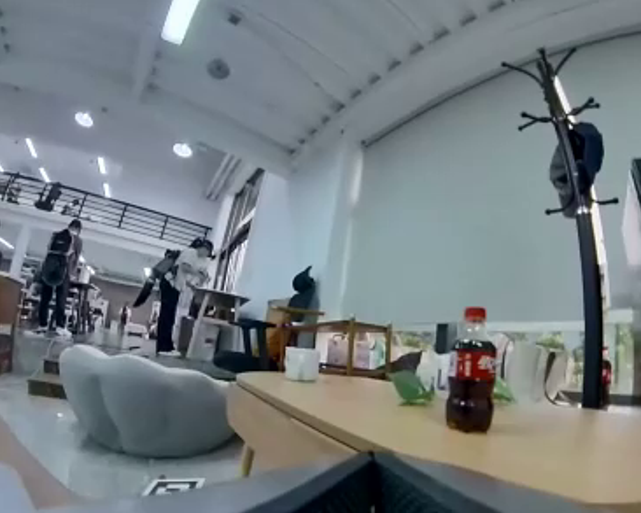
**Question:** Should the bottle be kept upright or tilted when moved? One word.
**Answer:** Upright

**Question:** How far into the scene is the tabletop at (603, 459), counting from the camera? I need it in meters. Tell me briefly.
**Answer:** 0.11m.

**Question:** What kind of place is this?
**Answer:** A large indoor open space

**Question:** What is the distance between the camera and the surface at (493, 167)? I need it in meters. Tell me briefly.
**Answer:** Its depth is about 1.41m.

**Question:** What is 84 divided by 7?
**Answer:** It is 12

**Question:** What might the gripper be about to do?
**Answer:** Possibly pick up the bottle

**Question:** What's the z-distance of the surface at (531, 263) from the camera? I need it in meters. Tell me briefly.
**Answer:** About 1.04m.

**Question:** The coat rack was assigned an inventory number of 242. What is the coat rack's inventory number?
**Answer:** The coat rack's inventory number is 242.

